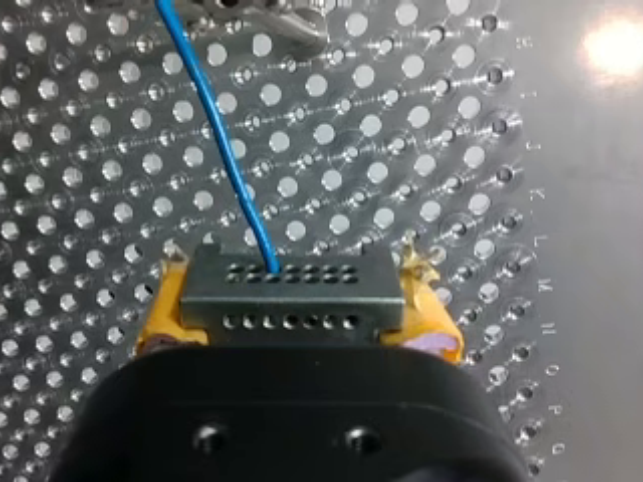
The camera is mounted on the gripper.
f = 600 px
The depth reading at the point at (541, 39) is 243 mm.
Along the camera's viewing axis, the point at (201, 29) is 256 mm out.
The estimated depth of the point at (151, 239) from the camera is 283 mm.
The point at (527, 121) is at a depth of 251 mm.
